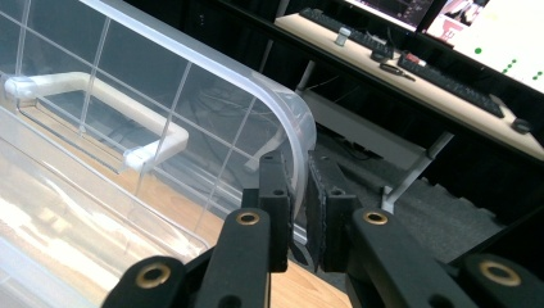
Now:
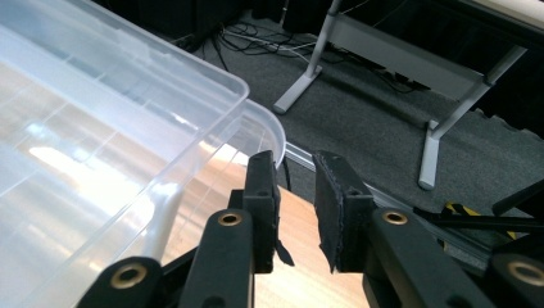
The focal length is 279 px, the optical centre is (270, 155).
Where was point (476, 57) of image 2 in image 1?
[419, 134]
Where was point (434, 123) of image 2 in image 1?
[388, 189]
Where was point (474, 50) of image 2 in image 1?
[416, 128]
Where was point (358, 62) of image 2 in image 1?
[321, 130]
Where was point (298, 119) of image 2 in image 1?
hidden
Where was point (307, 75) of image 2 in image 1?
[276, 139]
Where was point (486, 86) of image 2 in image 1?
[429, 160]
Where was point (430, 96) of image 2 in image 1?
[383, 164]
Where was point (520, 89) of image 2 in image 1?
[454, 163]
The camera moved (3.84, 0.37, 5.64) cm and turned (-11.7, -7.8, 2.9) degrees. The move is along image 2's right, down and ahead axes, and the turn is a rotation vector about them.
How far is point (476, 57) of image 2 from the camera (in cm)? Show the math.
Same point in image 1: (419, 134)
Lens distortion: small
Without the rotation = (419, 134) rotated by (11.7, 7.8, -2.9) degrees = (477, 60)
Shift in y = 60 - 57 = 3 px, too small to triangulate
Depth ≈ 152.3 cm
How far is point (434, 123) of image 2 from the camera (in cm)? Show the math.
Same point in image 1: (388, 189)
Lens distortion: small
Without the rotation = (388, 189) rotated by (11.7, 7.8, -2.9) degrees = (436, 125)
Shift in x = 436 - 434 = 2 px, too small to triangulate
Depth ≈ 153.8 cm
